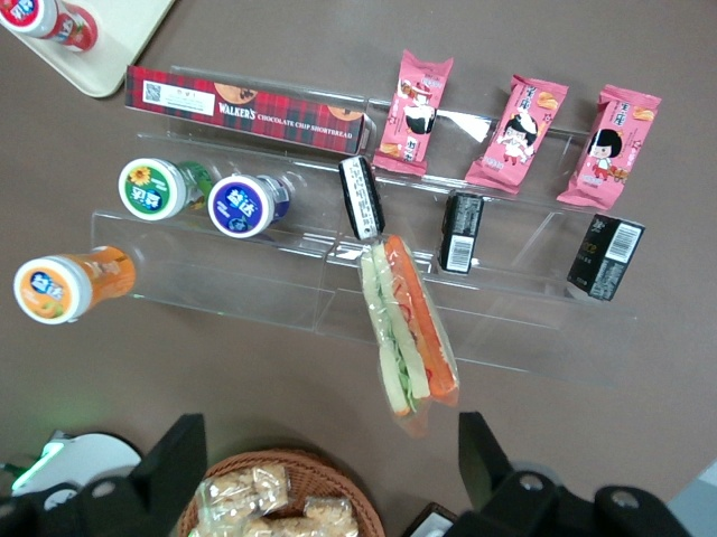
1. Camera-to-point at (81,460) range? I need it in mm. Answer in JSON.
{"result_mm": 613}
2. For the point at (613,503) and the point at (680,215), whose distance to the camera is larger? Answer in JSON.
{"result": "point at (680,215)"}
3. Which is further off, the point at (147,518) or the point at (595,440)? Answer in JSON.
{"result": "point at (595,440)"}
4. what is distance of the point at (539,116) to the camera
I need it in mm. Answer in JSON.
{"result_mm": 433}
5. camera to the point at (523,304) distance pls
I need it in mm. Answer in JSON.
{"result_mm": 545}
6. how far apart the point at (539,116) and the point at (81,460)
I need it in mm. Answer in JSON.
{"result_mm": 745}
